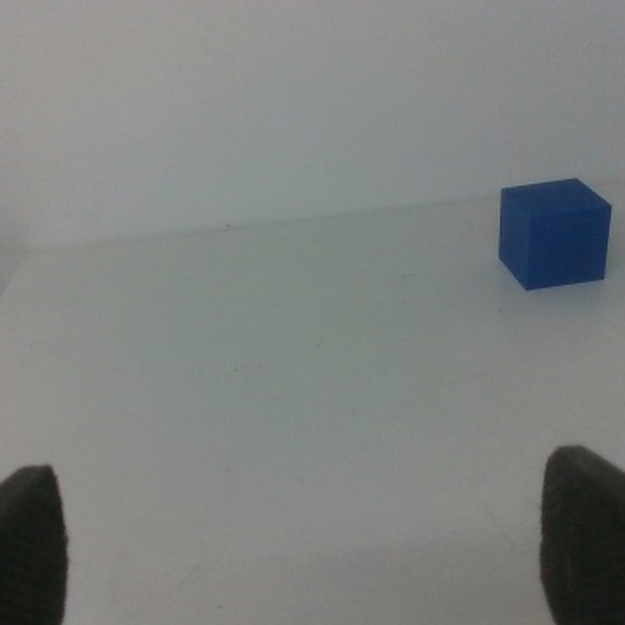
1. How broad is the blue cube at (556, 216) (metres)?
approx. 0.068 m
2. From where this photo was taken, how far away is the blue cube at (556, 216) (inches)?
approx. 18.9 in
